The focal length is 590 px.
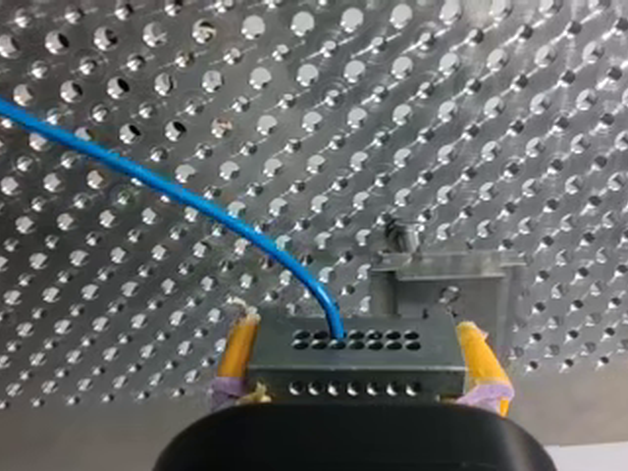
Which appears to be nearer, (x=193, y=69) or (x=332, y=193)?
(x=193, y=69)

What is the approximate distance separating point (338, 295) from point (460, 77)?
0.124 m

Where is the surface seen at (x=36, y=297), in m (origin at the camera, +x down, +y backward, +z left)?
(0.032, -0.311, 0.141)

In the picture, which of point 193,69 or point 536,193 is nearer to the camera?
point 193,69

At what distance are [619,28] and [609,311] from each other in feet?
0.481

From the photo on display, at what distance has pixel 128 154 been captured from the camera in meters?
0.274

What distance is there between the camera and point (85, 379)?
0.341 meters

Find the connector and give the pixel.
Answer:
(354, 366)

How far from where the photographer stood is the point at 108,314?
316 mm

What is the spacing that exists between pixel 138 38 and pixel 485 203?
0.170 meters

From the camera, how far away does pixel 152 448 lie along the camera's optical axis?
36.3 centimetres

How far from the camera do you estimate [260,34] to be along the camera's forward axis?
24.7 centimetres

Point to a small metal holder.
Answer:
(442,279)

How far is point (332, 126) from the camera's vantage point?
265 millimetres

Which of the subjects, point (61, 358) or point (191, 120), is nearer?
point (191, 120)

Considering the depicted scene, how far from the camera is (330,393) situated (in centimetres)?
12.2

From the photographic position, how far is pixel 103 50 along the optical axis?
0.252 meters

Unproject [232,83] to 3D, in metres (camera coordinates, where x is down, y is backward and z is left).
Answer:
(-0.065, -0.257, 0.034)

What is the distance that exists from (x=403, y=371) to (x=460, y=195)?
0.175m
